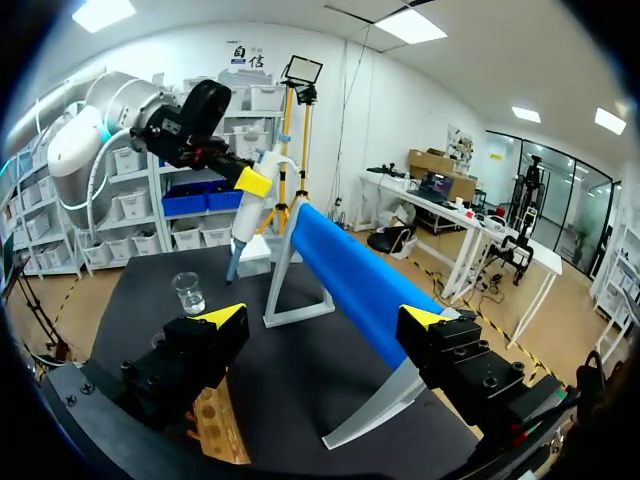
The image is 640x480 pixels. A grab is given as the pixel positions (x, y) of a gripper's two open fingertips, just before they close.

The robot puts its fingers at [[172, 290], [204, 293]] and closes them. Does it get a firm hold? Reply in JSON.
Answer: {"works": true}

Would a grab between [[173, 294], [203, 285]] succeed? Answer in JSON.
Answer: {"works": true}

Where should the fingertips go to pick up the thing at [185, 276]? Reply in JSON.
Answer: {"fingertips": [[172, 295], [204, 284]]}

